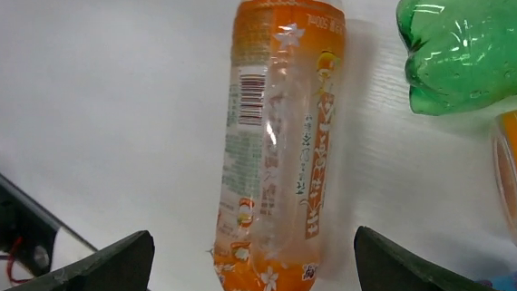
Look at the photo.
### right or left: to end up in the horizontal centre of the frame, which way does the green bottle at (x=476, y=29) move?
left

### Would the fingertips undershoot the level of the green bottle at (x=476, y=29) were the gripper moved 3 cm forward along its axis? True or false?
true

